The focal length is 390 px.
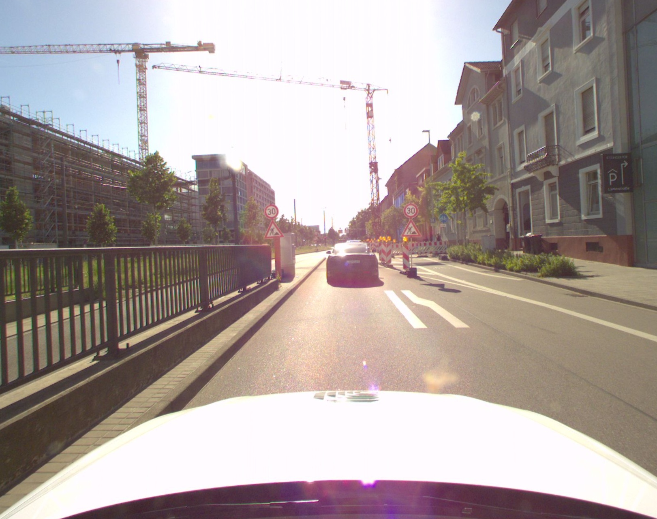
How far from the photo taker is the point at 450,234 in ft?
136

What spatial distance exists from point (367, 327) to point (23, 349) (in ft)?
16.7

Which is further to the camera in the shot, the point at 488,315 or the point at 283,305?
the point at 283,305

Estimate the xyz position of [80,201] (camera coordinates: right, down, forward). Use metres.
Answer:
(-40.72, -9.46, 65.44)

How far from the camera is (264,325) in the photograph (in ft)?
23.8

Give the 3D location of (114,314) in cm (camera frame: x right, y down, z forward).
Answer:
(-204, 51, 384)

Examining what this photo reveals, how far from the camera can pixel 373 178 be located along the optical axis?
206ft

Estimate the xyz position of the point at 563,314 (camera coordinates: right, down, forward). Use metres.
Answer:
(4.72, 1.08, 7.81)

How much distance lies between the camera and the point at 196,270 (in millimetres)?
5976

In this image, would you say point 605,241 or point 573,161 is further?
point 573,161

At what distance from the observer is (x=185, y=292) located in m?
5.53

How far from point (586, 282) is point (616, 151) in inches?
288

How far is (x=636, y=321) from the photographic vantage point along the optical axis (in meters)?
7.05

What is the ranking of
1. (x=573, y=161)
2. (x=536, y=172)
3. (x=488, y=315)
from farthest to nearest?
(x=536, y=172) → (x=573, y=161) → (x=488, y=315)

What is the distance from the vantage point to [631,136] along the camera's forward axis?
48.5 ft

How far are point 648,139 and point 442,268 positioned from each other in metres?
9.27

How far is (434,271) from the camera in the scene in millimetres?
17597

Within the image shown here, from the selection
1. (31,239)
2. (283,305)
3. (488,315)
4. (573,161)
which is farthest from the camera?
(31,239)

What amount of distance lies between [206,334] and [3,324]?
3.16m

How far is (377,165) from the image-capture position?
62.1 meters

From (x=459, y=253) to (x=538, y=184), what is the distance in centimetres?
588

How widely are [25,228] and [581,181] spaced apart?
36.5 metres
